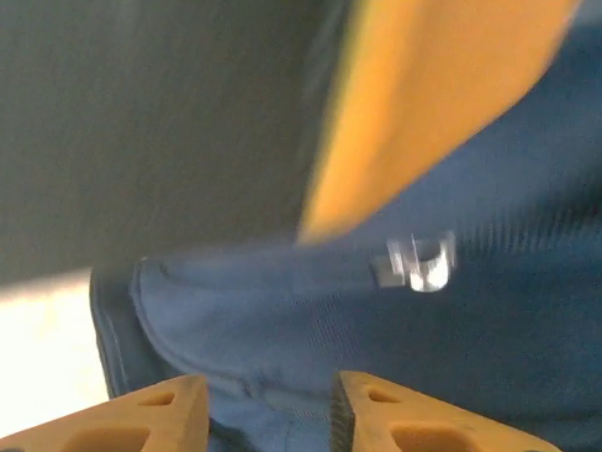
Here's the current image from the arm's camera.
<question>How far apart, point to point, are the spot at [458, 311] and the spot at [564, 108]?
[A] 0.050 meters [B] 0.103 meters [C] 0.072 meters [D] 0.148 meters</question>
<answer>[C] 0.072 meters</answer>
<question>The spot at [175, 319] or the spot at [564, 108], which one's closer?
[A] the spot at [175, 319] [B] the spot at [564, 108]</question>
<answer>[B] the spot at [564, 108]</answer>
<question>Is the spot at [420, 192] out past 0.08 meters from the camera?
[A] No [B] Yes</question>
<answer>[B] Yes</answer>
<question>need distance the spot at [591, 368] to the spot at [180, 443]
[A] 0.139 meters [B] 0.074 meters</question>
<answer>[A] 0.139 meters</answer>
<question>What's the z-distance of the spot at [591, 368] from the camera?
[A] 0.035 meters [B] 0.331 meters [C] 0.156 meters [D] 0.073 meters</question>
<answer>[C] 0.156 meters</answer>
